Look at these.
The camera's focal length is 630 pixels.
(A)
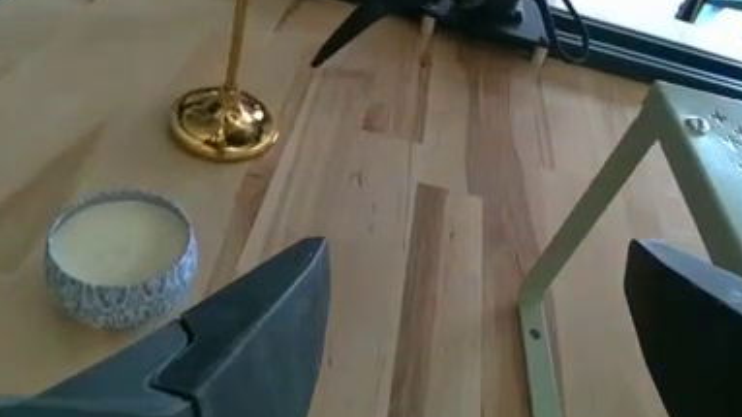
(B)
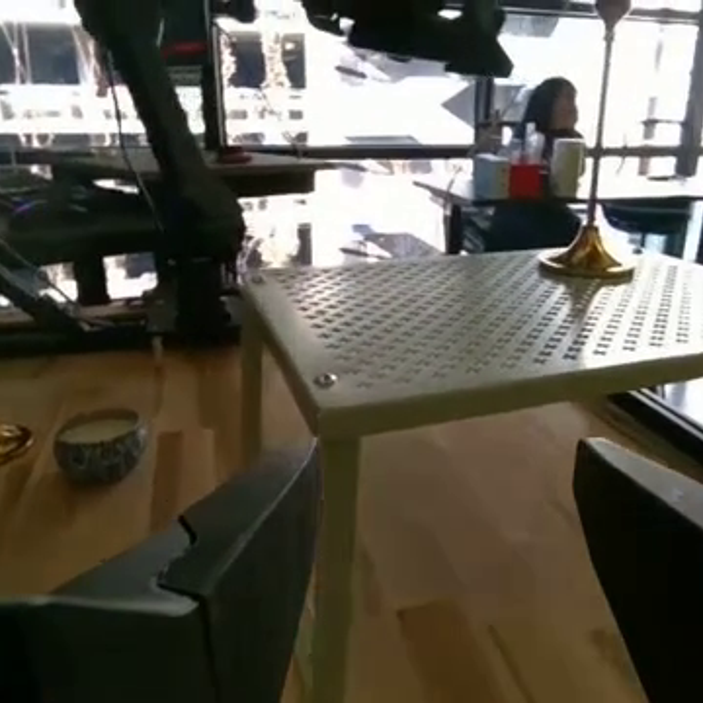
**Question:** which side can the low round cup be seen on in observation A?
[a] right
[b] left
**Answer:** b

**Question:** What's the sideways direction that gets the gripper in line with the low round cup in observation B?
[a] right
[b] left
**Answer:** b

